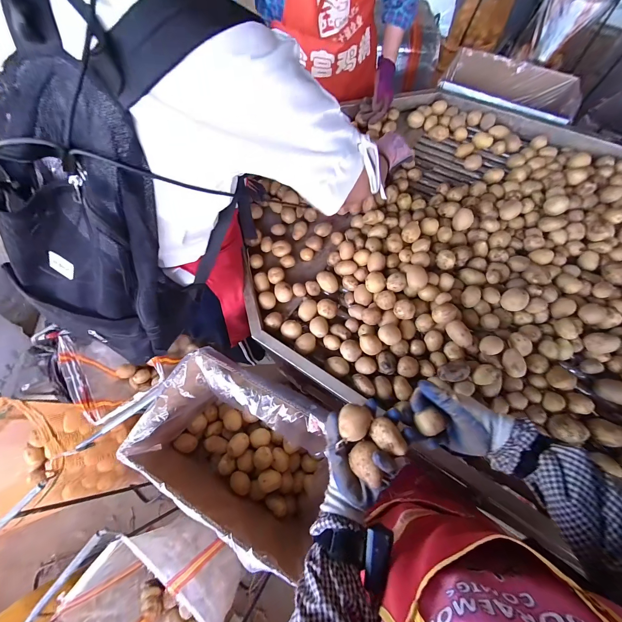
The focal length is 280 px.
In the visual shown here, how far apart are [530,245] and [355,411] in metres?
0.526

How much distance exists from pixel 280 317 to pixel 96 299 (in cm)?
33.8

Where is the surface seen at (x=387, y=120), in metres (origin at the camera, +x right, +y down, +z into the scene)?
(0.229, -0.567, 0.827)

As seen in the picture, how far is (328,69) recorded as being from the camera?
76.9 centimetres

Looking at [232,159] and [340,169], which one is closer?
[232,159]

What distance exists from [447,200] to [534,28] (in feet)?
3.937

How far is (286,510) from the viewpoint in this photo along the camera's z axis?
64.3 centimetres

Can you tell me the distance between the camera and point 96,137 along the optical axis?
303 millimetres

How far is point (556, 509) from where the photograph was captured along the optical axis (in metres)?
0.320

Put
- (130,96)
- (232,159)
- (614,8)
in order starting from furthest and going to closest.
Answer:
(614,8) > (232,159) > (130,96)

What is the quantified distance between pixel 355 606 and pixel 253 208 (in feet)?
2.652

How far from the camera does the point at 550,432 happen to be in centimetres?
50.9

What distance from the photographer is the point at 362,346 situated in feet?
1.925

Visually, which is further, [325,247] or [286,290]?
[325,247]

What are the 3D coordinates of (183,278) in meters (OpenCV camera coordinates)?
(-0.229, -0.059, 0.502)

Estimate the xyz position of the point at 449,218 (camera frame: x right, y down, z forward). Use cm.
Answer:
(32.5, -21.8, 65.4)

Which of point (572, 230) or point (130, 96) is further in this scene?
point (572, 230)

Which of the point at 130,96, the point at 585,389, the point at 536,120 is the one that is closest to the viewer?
the point at 130,96

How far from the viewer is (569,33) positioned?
1.082m

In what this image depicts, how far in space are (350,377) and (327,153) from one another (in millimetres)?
425

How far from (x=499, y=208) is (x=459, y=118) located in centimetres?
32.0

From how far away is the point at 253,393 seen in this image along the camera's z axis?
55.5 centimetres

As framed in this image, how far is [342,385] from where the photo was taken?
0.552 metres
